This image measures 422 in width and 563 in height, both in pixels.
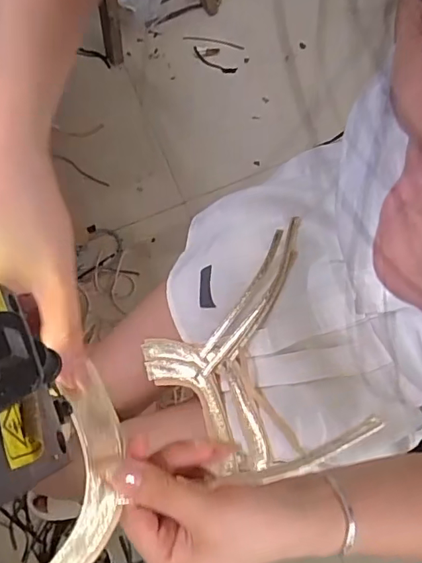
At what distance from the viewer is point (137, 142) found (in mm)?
1272

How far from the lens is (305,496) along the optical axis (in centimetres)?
32.3

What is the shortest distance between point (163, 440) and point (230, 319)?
0.164 metres

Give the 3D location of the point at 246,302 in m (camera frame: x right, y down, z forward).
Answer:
(0.043, 0.025, 0.603)

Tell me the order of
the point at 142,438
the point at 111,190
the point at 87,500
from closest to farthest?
the point at 87,500 → the point at 142,438 → the point at 111,190

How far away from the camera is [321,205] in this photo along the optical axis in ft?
1.679

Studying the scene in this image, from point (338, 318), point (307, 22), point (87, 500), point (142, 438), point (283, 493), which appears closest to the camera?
point (87, 500)

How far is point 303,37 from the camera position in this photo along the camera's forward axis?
135.9cm

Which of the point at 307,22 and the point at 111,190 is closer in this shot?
the point at 111,190

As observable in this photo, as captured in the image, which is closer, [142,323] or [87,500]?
[87,500]

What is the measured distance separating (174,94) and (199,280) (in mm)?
852

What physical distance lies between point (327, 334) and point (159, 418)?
0.808 ft

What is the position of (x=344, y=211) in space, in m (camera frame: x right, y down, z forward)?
(0.098, -0.051, 0.370)

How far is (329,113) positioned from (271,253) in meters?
0.865

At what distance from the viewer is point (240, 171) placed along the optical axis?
4.164 feet

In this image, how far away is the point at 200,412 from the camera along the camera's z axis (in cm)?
62.8

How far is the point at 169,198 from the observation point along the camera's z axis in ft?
4.084

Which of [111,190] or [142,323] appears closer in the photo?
[142,323]

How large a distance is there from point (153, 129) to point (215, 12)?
398 mm

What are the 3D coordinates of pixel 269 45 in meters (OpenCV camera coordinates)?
(0.158, -0.634, 1.361)

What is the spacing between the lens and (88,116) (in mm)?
1259

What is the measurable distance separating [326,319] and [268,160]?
33.79 inches

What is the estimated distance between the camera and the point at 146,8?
1.339 metres
